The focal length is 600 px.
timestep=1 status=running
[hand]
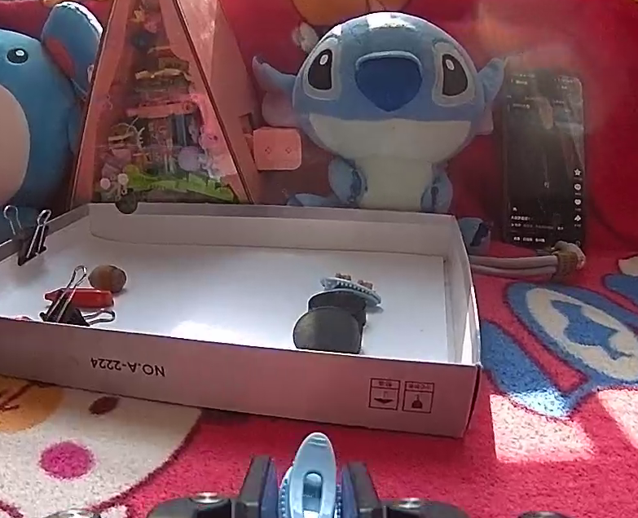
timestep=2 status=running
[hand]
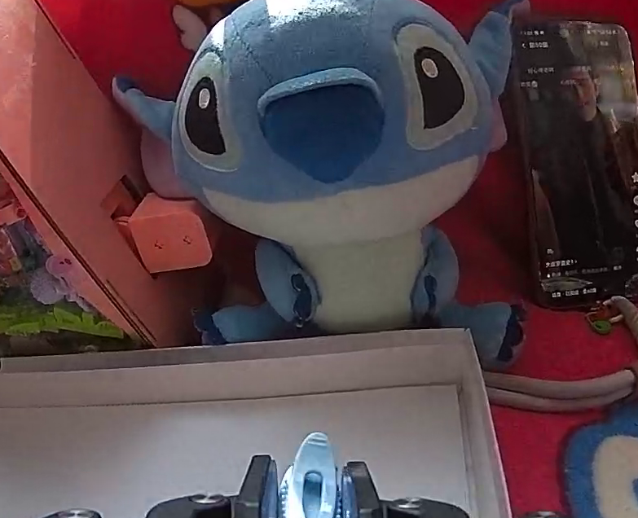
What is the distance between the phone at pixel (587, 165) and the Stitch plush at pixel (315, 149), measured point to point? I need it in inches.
approximately 6.7 in
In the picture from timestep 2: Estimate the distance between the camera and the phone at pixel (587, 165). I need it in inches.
approximately 12.3 in
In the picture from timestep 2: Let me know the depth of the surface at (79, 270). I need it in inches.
approximately 10.7 in
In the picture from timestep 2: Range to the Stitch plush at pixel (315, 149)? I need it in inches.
approximately 9.1 in
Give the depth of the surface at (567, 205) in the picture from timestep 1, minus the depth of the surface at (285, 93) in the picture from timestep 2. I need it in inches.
10.7 in
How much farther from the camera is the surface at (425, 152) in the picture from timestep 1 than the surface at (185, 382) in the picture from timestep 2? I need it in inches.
6.2 in
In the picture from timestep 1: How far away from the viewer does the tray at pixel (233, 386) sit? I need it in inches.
approximately 9.8 in
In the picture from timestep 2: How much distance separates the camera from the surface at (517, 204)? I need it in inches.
approximately 12.8 in
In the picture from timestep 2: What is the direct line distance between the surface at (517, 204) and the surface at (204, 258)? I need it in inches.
approximately 6.8 in
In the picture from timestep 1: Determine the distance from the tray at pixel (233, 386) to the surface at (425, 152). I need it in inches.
approximately 10.3 in
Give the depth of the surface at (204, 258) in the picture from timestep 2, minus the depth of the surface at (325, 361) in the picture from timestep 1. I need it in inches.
2.5 in
